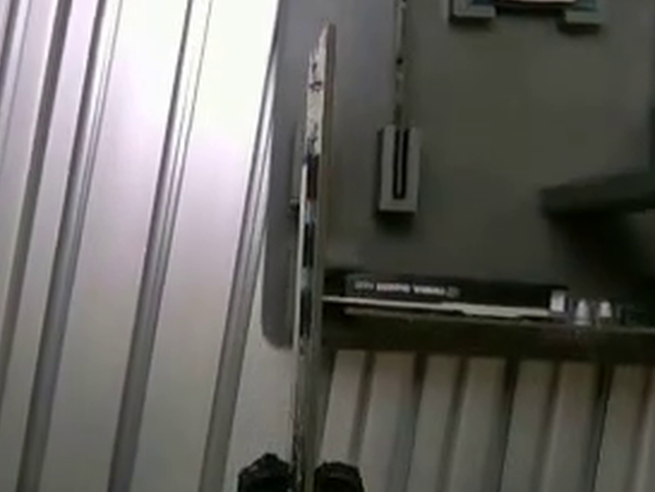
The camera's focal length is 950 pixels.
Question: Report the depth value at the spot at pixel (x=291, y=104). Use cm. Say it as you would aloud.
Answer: Forty centimetres.

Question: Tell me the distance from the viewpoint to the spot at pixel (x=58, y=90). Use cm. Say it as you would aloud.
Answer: Forty centimetres.

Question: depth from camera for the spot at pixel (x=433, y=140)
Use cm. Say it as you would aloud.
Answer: Forty-one centimetres.

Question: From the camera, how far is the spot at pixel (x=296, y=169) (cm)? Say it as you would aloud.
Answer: Thirty-nine centimetres.

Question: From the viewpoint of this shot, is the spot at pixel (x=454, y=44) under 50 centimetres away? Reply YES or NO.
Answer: YES.

